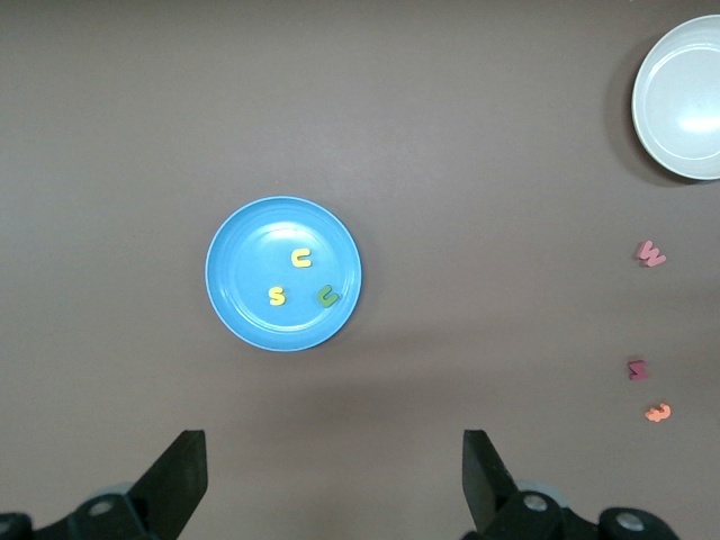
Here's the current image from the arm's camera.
### width of the blue plate at x=253, y=253? Reply in plain English.
The blue plate at x=253, y=253 measures 19.8 centimeters across.

